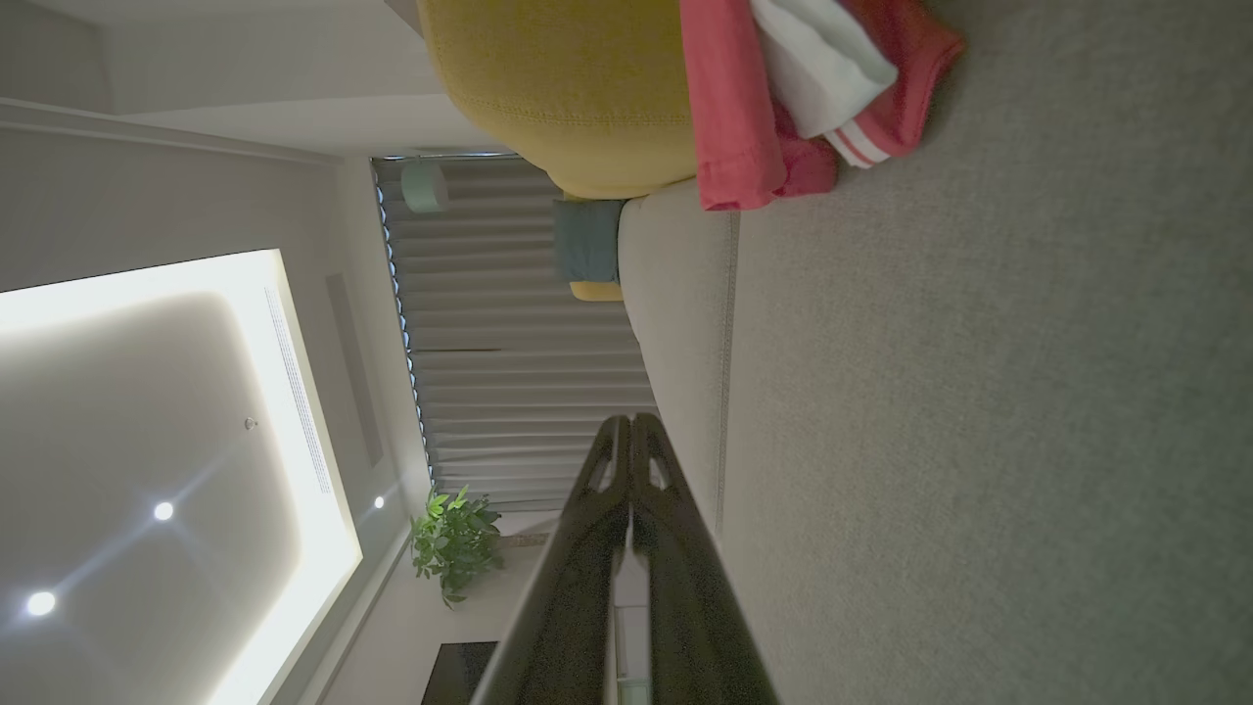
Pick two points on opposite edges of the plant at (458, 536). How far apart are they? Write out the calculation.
Real span: about 66.6 cm
Opposite edges: (417, 572), (489, 511)
Span in pixels = sqrt((489 - 417)^2 + (572 - 511)^2) = 94 px
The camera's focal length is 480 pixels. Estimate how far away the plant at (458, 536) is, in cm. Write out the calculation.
Distance from the camera = focal length * real span / span in pixels = 480 * 66.6 / 94 = 340.1 cm
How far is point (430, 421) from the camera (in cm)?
410.7
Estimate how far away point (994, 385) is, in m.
0.139
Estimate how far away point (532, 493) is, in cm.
440.7
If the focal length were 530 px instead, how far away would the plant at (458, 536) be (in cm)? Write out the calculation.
Distance from the camera = focal length * real span / span in pixels = 530 * 66.6 / 94 = 375.5 cm
